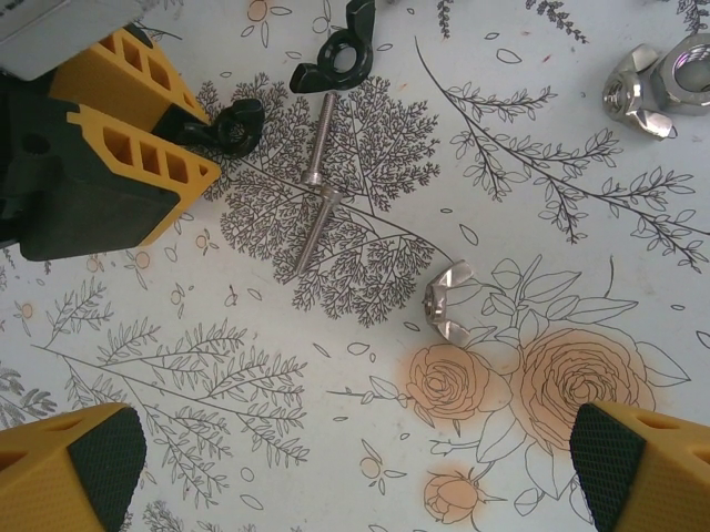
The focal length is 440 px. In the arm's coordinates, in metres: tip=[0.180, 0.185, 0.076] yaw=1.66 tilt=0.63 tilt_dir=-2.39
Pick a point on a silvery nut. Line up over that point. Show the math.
Silvery nut: pixel (681, 74)
Going straight down, the gripper lands at: (432, 367)
Error right in the picture: about 0.072 m
Error up in the picture: about 0.087 m
Picture right, in the arm's axes = (cos(yaw), sin(yaw)) = (cos(1.66), sin(1.66)) = (-0.089, 0.996)
Picture up, in the arm's axes = (-sin(yaw), cos(yaw)) = (-0.996, -0.089)
Move = error right * picture right + error up * picture up = 0.072 * (-0.089, 0.996) + 0.087 * (-0.996, -0.089) = (-0.093, 0.064) m
New position = tip + move = (0.180, 0.185) + (-0.093, 0.064) = (0.087, 0.249) m
Distance to move = sqrt((-0.093)^2 + 0.064^2) = 0.113 m
Lined up before moving (within 0.02 m)? 0.113 >= 0.02, so no
